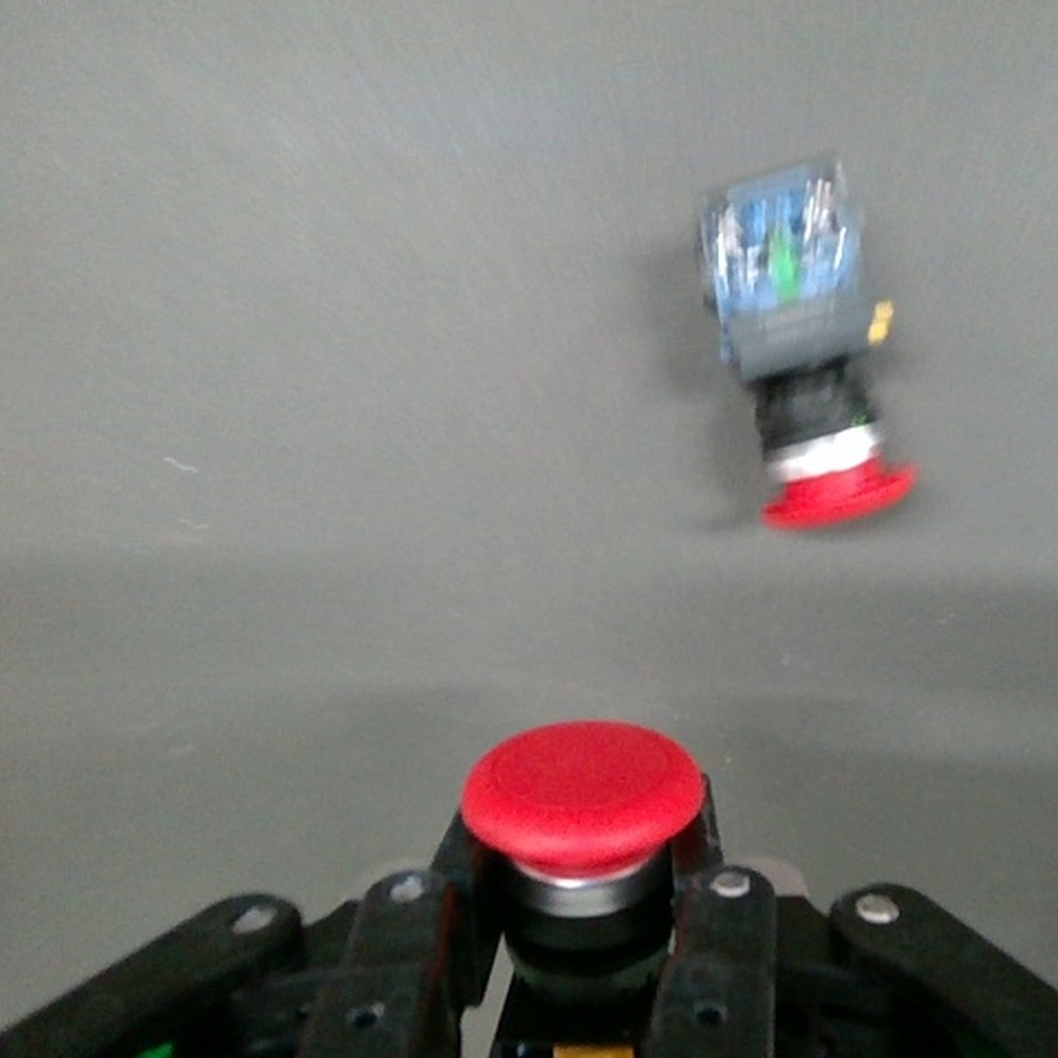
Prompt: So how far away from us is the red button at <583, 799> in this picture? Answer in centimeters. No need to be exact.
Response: 14cm

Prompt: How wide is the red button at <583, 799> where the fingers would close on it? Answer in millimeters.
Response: 40mm

